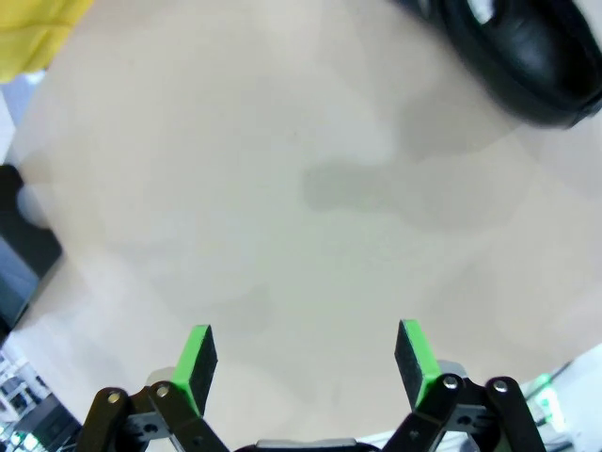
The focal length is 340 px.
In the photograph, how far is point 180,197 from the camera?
1.018 ft

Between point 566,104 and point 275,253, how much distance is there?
0.25 meters

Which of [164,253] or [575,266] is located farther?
[164,253]

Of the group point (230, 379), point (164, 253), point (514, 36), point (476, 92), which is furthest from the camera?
point (230, 379)

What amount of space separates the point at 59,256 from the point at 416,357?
482 mm

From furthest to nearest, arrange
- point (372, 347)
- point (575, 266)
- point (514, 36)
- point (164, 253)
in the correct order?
point (164, 253) > point (372, 347) > point (575, 266) > point (514, 36)

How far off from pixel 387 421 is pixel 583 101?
0.37 m

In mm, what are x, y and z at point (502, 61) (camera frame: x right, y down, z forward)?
(104, -88, 138)

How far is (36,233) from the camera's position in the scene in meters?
0.36

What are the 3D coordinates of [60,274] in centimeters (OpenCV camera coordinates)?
(-35.5, 6.1, 41.4)

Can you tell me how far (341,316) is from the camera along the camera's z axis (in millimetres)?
313

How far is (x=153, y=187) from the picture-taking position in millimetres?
314

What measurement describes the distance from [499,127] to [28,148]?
536 millimetres

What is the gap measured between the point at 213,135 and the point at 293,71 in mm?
88

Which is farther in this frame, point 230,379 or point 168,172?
point 230,379

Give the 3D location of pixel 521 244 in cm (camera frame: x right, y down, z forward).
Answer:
(18.4, 0.9, 24.4)

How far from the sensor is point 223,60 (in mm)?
252

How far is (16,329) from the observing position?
55.6 cm

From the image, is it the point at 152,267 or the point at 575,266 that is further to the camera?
the point at 152,267

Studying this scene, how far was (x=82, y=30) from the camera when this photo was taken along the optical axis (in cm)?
26.9

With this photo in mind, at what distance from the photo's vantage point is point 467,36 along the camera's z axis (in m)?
0.15

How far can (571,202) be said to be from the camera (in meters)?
0.22

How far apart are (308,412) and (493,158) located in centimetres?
34.3
